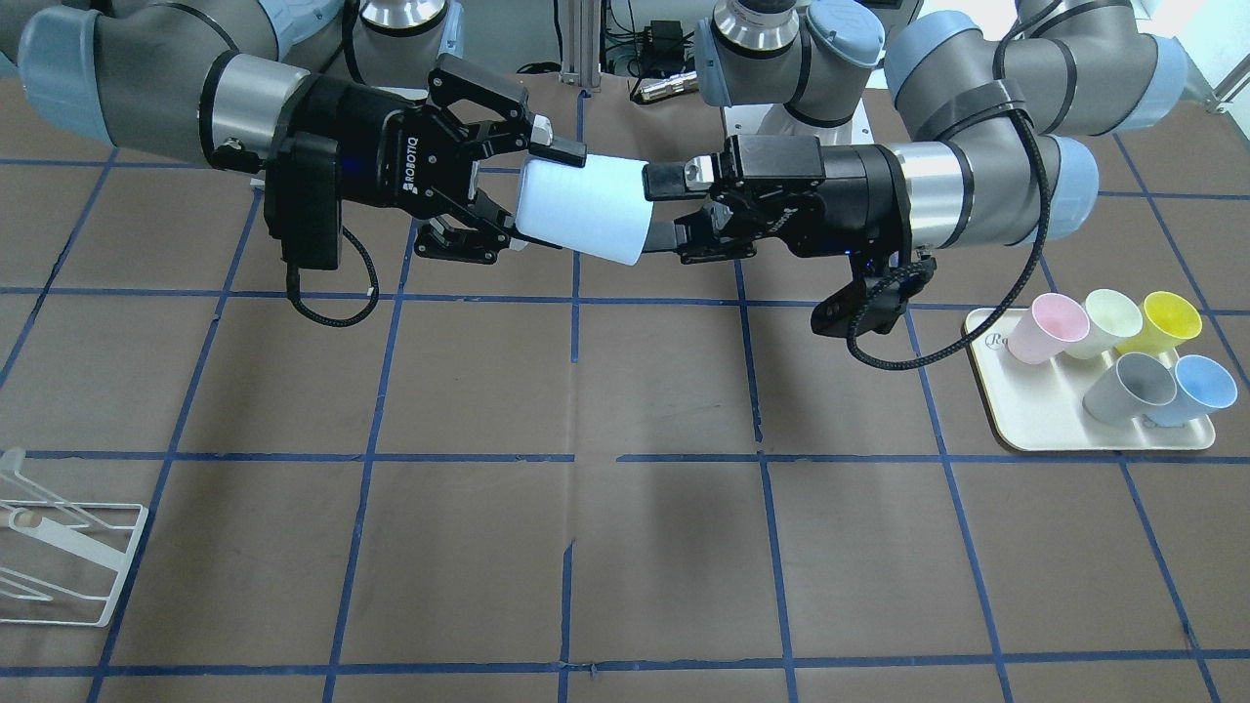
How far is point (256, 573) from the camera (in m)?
0.767
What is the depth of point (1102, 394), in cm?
87.5
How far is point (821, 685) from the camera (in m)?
0.737
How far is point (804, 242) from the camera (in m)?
0.457
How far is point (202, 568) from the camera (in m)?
0.768
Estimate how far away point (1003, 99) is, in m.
0.479
